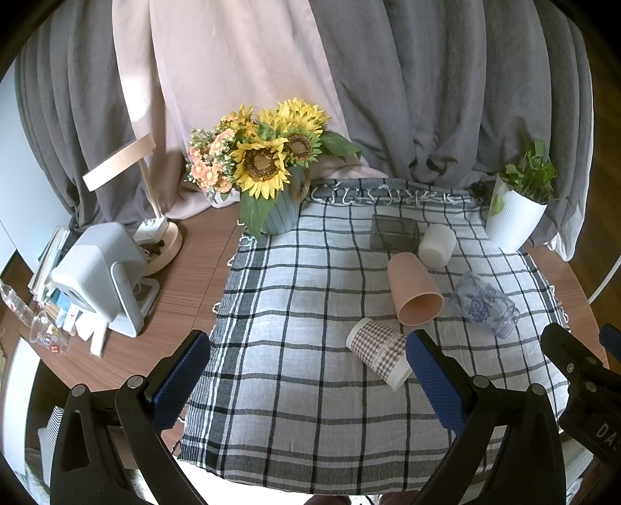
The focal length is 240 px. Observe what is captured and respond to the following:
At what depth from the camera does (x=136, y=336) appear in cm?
35.0

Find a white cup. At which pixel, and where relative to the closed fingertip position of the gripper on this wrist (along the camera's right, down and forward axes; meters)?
[437,246], offset (0.229, -0.066, 0.246)

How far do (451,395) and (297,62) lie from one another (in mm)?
523

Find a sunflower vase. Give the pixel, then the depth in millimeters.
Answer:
(278, 183), 338 millimeters

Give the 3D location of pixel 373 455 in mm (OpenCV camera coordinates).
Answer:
(82, 238, 217)

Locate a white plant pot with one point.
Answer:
(516, 218)

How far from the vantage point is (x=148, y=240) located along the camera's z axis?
48.2 centimetres

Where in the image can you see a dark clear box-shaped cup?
(394, 233)

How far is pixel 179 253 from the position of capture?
20.43 inches

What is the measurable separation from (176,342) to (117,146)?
60.6cm

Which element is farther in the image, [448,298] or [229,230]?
[229,230]

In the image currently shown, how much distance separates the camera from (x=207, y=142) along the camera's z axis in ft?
1.058

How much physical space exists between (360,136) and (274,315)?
47.0 cm

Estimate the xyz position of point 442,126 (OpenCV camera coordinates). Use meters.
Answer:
(0.308, -0.314, 0.416)

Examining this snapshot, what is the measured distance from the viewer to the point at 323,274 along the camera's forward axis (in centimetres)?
42.8

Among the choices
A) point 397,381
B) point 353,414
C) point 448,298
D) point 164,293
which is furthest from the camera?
point 164,293

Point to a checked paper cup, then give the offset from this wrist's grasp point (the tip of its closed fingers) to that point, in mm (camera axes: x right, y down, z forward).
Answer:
(379, 352), offset (86, 72, 134)

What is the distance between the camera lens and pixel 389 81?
34.2cm

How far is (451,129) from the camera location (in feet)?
1.290

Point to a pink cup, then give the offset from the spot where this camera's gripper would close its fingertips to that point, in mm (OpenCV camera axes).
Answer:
[413, 289], offset (146, 1, 174)

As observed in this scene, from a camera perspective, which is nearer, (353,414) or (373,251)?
(353,414)

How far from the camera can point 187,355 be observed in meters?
0.082

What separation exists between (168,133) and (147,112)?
10.7cm
